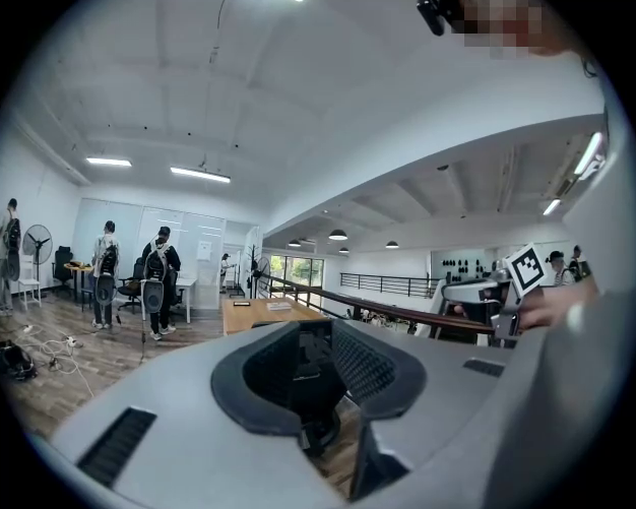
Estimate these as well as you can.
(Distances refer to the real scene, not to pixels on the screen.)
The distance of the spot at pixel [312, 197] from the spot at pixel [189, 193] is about 132.2 inches.
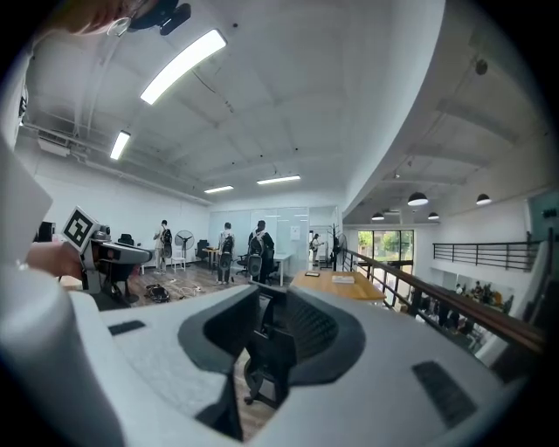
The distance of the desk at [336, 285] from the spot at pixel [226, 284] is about 117.8 inches.
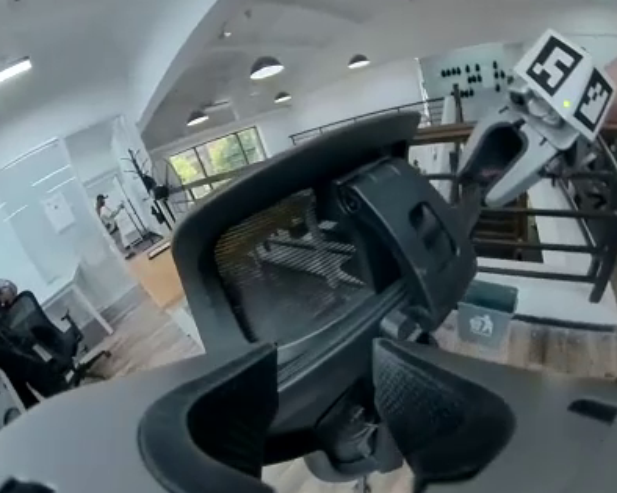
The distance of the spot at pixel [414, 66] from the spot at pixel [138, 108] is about 276.6 inches.
